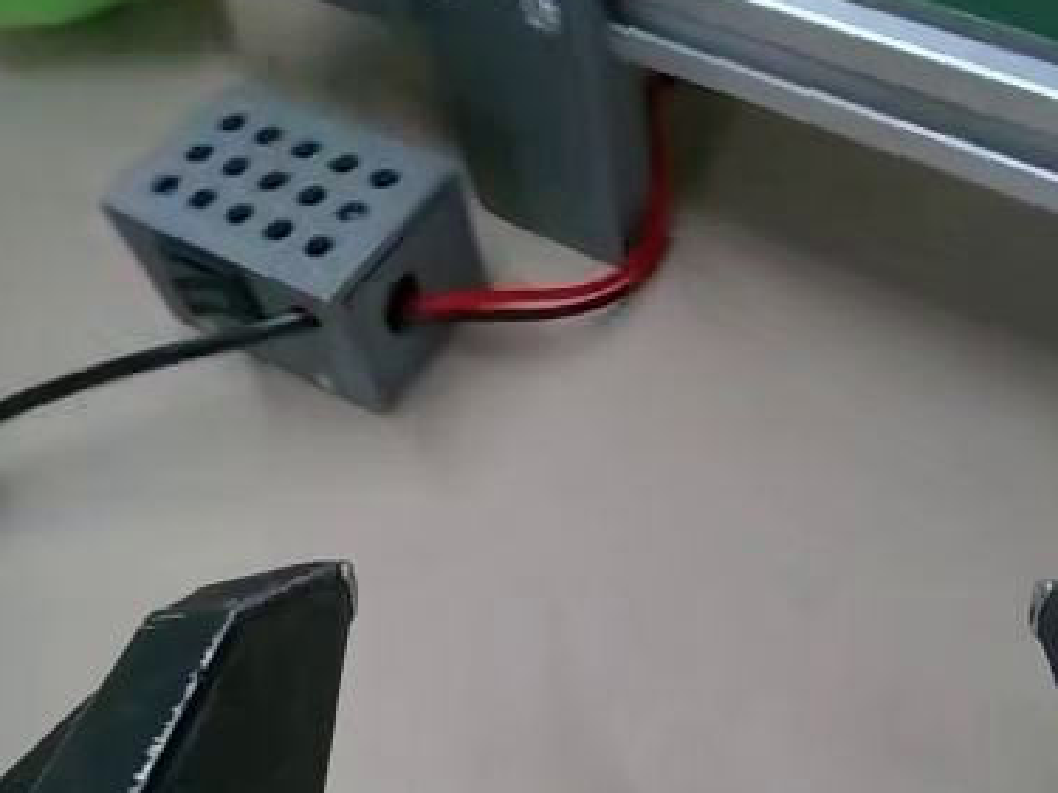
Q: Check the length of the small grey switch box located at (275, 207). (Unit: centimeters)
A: I'd say 6.1 cm.
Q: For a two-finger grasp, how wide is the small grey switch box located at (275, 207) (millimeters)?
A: Maybe 43 mm.
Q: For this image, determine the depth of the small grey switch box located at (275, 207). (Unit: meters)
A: The camera is 0.209 m from the small grey switch box located at (275, 207).
